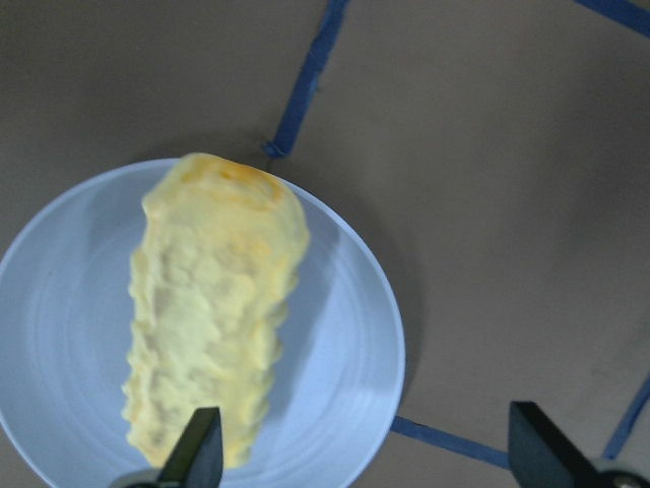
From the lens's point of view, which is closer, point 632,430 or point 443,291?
point 443,291

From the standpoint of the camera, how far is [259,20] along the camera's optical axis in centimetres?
22.1

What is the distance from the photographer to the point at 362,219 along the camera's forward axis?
0.24 metres

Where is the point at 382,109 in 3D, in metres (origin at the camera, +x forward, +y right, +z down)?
(0.231, 0.027, -0.066)

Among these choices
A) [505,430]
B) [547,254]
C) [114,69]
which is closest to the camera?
[114,69]

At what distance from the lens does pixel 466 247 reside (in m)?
0.25

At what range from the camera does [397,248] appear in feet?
0.81

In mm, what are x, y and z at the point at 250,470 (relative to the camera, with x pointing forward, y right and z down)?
(267, -43, 128)

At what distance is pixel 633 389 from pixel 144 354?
263 mm

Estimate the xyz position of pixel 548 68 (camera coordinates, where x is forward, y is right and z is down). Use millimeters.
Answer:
(229, 108, -85)

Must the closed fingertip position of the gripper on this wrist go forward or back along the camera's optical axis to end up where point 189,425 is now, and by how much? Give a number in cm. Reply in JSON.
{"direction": "back", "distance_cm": 2.8}

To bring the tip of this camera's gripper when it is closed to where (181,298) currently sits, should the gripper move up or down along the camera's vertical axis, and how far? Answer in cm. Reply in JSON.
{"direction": "up", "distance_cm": 3.6}

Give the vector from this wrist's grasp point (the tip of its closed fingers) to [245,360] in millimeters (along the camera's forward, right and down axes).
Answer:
(37, -46, -9)

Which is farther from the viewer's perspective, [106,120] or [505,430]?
[505,430]

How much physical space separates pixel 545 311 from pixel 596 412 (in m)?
0.07

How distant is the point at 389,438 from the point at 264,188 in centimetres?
17.0

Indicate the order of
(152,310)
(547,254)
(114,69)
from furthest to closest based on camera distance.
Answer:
1. (547,254)
2. (114,69)
3. (152,310)

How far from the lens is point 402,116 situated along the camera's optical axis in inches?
9.14

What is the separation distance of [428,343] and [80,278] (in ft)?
0.61

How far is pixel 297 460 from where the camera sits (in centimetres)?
26.2

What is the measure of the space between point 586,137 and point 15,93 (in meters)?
0.28

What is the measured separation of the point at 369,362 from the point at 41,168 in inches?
7.56

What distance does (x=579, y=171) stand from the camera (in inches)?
9.46

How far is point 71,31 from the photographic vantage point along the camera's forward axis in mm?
218

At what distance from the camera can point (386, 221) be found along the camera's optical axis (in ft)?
0.80

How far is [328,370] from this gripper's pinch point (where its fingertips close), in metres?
0.10

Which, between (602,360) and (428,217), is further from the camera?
(602,360)
